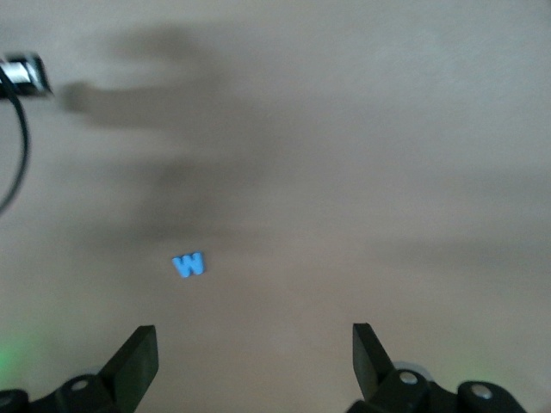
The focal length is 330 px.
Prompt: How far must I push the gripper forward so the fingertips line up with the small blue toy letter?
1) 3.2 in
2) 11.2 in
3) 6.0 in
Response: 2

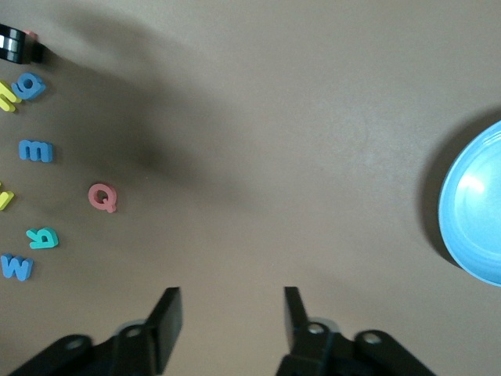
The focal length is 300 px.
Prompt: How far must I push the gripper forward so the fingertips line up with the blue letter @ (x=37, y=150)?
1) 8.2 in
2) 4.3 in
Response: 1

